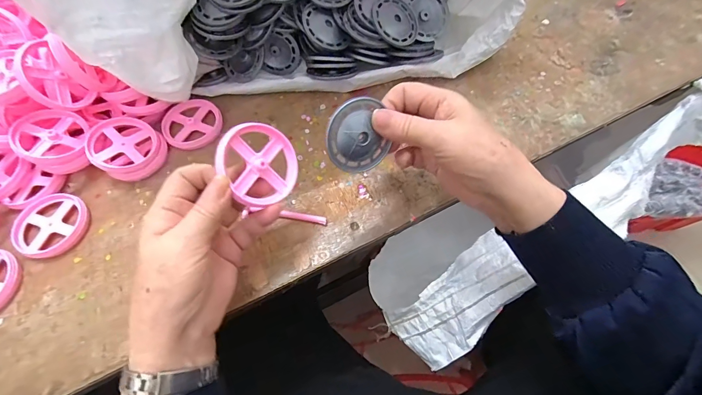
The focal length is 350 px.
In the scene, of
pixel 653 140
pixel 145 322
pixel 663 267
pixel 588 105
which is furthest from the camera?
pixel 588 105

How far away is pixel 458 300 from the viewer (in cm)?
37.6

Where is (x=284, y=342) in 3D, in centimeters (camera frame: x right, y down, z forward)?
(-8.3, 17.9, 42.9)

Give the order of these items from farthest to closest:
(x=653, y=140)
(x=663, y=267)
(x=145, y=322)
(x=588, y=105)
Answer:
(x=588, y=105)
(x=653, y=140)
(x=663, y=267)
(x=145, y=322)

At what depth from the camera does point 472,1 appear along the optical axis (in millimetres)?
416

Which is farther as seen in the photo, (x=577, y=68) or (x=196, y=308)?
(x=577, y=68)

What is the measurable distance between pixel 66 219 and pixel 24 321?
0.096m

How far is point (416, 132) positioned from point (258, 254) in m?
0.180

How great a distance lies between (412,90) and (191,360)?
25.0 cm

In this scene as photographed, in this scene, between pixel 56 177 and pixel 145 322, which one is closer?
pixel 145 322

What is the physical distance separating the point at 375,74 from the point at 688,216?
0.909 m

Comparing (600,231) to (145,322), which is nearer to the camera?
(145,322)

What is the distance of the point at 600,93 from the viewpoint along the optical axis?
1.296ft

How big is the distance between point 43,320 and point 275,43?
1.155 feet

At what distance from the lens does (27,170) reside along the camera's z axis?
358 mm

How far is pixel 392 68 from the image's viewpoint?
0.392 m

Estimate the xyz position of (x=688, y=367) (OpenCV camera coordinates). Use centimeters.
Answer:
(22.0, 11.1, 22.7)

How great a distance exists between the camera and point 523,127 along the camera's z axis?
0.378 meters

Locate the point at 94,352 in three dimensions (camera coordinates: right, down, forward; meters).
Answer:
(-0.211, 0.128, 0.286)

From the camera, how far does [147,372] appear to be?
213mm

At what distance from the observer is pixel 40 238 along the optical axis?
1.087 feet

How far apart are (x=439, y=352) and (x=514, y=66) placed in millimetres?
352

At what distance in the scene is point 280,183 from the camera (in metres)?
0.283
